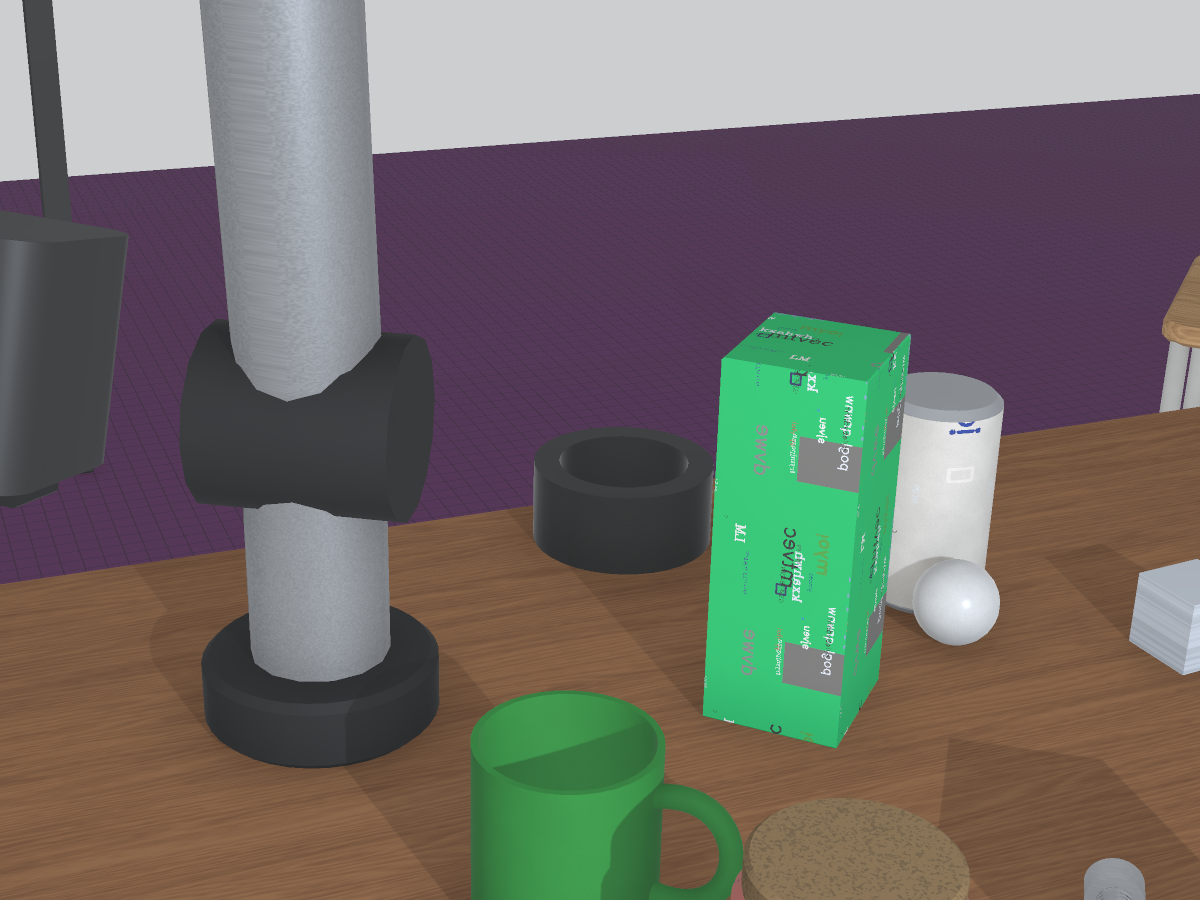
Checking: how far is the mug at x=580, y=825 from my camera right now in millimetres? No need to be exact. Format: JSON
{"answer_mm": 713}

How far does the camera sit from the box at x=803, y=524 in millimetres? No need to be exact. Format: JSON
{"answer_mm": 860}

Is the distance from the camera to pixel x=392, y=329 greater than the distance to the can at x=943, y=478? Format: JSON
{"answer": true}

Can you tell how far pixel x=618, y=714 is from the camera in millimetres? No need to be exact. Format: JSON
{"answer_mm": 772}

